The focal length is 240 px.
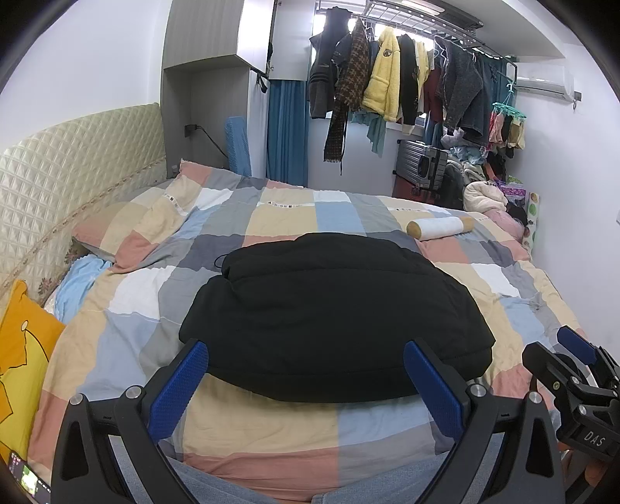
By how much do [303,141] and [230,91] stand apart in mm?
1023

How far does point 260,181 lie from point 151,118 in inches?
28.53

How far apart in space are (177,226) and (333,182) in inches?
80.29

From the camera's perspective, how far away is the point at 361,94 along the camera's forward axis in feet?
3.641

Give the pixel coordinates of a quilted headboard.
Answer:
[69, 170]

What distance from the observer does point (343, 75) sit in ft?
3.418

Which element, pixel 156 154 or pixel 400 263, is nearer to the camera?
pixel 400 263

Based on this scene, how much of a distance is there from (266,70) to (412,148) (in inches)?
58.79

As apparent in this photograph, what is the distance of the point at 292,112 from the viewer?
75.26 inches

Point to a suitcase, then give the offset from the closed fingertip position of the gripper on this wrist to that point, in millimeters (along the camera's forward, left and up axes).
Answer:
(420, 163), offset (1666, -1007, 988)

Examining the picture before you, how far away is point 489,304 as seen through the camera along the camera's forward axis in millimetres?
521

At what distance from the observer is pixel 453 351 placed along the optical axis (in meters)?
0.302

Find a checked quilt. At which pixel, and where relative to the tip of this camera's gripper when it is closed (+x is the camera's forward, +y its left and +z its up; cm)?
(271,426), offset (16.3, 5.2, -19.3)

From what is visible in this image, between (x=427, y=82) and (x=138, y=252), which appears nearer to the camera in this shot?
(x=138, y=252)

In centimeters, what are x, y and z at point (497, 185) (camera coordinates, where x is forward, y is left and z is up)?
(150.6, -168.8, 75.4)

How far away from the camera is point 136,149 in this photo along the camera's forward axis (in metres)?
0.817

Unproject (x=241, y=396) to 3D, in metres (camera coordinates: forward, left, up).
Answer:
(0.330, 0.103, -0.198)

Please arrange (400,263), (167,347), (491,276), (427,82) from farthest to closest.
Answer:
(427,82) → (491,276) → (400,263) → (167,347)

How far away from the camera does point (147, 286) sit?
0.492 meters

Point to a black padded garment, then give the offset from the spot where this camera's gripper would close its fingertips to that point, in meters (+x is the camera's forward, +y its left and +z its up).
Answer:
(333,310), offset (0.197, -0.037, -0.020)

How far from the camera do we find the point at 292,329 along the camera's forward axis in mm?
306
